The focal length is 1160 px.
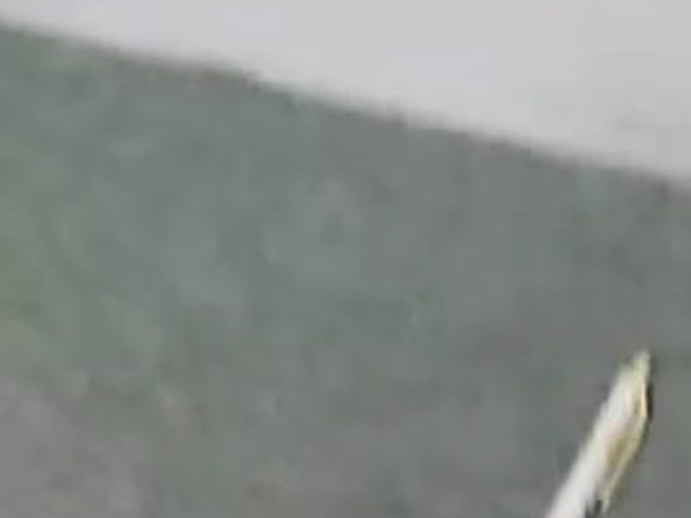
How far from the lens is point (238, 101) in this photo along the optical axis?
505 millimetres

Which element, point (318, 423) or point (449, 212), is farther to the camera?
point (449, 212)

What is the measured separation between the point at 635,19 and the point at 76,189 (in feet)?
0.74

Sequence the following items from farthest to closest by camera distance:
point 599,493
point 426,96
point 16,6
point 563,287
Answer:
point 16,6, point 426,96, point 563,287, point 599,493

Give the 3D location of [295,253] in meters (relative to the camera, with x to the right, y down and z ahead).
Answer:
(-0.019, -0.002, 0.441)

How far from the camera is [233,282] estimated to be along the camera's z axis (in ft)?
1.42

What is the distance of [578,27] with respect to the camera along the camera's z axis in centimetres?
42.8

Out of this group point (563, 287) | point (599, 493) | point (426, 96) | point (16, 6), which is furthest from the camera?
point (16, 6)

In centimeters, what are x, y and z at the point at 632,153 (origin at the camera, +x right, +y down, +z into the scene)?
(11.3, -4.2, 45.4)

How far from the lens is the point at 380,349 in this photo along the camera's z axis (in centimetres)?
40.4

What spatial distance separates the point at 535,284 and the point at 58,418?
0.17 meters

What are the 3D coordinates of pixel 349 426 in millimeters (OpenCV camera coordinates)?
(1, 55, 384)

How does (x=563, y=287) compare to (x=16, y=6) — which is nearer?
(x=563, y=287)

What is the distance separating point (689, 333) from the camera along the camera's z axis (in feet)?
1.29

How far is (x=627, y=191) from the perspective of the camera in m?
0.45

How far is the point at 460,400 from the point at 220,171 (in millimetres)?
150

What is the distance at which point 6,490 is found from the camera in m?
0.38

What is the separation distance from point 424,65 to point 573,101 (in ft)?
0.21

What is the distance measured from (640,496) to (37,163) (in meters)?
0.28

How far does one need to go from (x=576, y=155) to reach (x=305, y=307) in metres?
0.13

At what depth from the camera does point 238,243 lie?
447 millimetres

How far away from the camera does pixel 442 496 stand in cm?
36.1

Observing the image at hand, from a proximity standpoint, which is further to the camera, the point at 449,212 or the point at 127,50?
the point at 127,50
